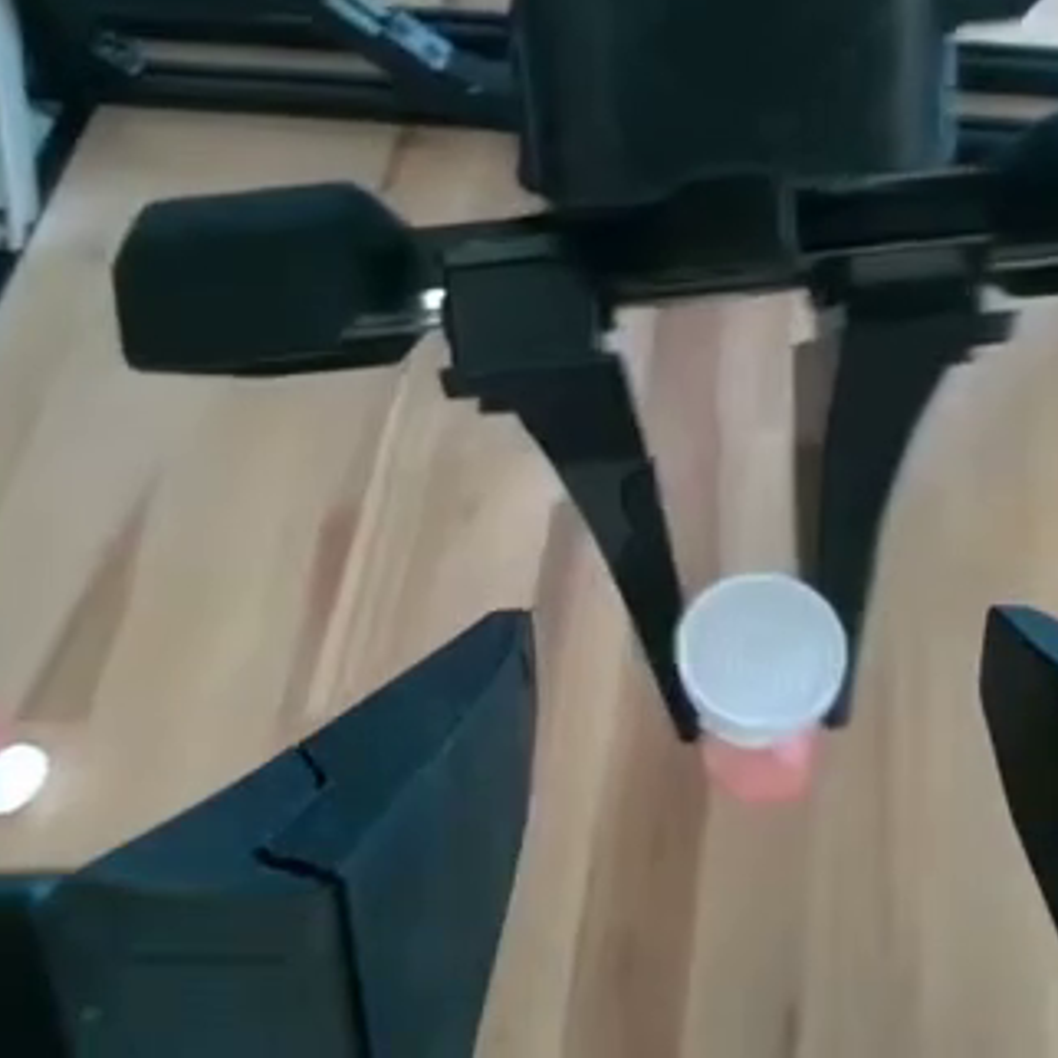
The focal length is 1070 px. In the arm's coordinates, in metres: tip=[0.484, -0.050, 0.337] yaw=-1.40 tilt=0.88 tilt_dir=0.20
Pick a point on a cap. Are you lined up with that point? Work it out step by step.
Cap: at (760, 658)
Spot straight below the gripper: (736, 960)
Error right in the image ≈ 0.001 m
Error up in the image ≈ 0.018 m
Image right, in the arm's axes = (cos(yaw), sin(yaw)) = (cos(-1.40), sin(-1.40)) = (0.170, -0.985)
Image up, in the arm's axes = (-sin(yaw), cos(yaw)) = (0.985, 0.170)
Move = error right × image right + error up × image up = 0.001 × (0.170, -0.985) + 0.018 × (0.985, 0.170) = (0.018, 0.002) m
Target = tip + move = (0.484, -0.050) + (0.018, 0.002) = (0.502, -0.048) m
Distance to move = √(0.018² + 0.002²) = 0.018 m
Lined up (within 0.02 m)? 0.018 < 0.02, so yes
